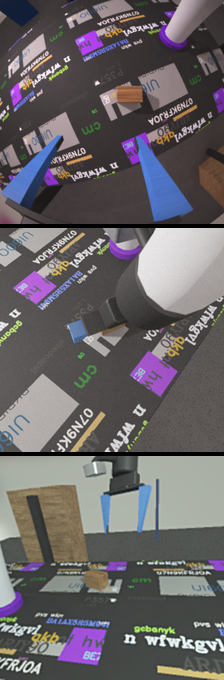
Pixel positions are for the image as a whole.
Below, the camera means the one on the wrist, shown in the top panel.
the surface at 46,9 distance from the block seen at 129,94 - 101.0 inches
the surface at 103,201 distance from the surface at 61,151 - 57.9 inches
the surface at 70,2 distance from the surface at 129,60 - 76.0 inches
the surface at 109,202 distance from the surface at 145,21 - 73.4 inches
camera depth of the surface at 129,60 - 10.4 inches
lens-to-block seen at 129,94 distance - 8.9 inches
